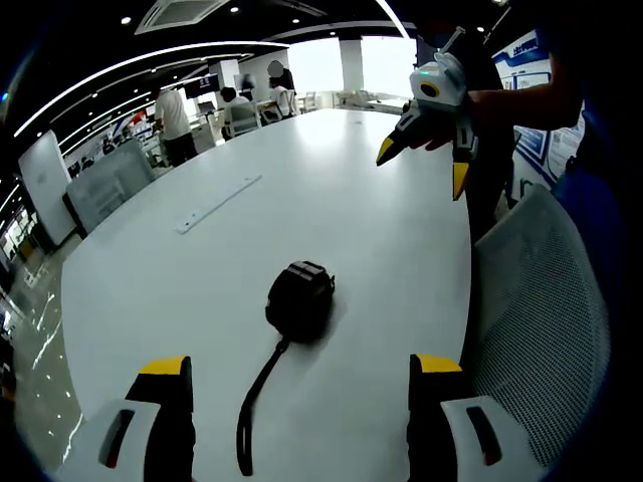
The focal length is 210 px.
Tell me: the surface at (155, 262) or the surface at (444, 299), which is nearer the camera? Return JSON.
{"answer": "surface at (444, 299)"}

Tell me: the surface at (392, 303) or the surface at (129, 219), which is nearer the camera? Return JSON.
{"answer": "surface at (392, 303)"}

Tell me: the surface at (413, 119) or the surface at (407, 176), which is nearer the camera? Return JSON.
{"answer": "surface at (413, 119)"}

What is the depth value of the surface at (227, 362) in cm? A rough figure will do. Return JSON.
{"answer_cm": 23}

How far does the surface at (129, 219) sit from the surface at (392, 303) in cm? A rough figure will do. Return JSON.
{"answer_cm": 82}

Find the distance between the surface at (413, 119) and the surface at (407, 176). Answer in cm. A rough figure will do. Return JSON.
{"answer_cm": 31}

